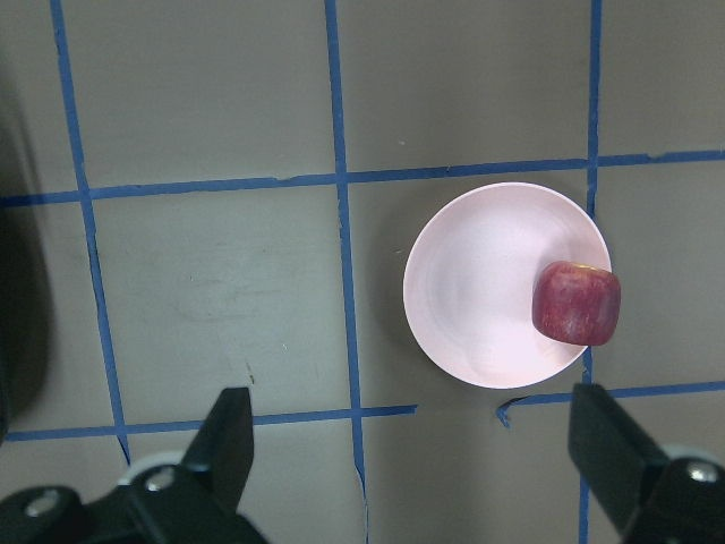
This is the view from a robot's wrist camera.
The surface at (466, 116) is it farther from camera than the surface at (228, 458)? Yes
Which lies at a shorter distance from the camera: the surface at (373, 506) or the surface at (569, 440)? The surface at (569, 440)
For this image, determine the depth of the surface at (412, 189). Roughly 49.8 centimetres
